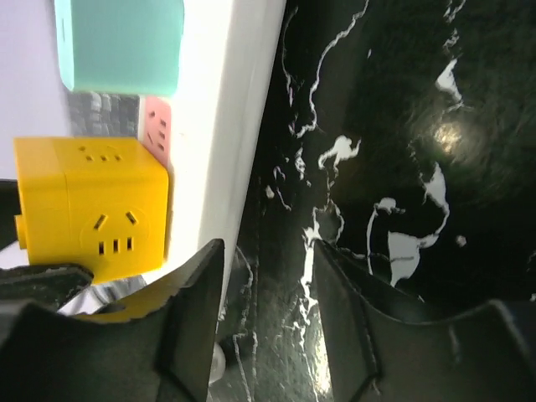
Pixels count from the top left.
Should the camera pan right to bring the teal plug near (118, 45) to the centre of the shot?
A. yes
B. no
B
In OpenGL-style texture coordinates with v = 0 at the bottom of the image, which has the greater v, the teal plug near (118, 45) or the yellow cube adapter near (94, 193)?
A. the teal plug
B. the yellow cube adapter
A
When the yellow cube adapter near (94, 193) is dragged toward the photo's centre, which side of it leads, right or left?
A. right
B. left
A
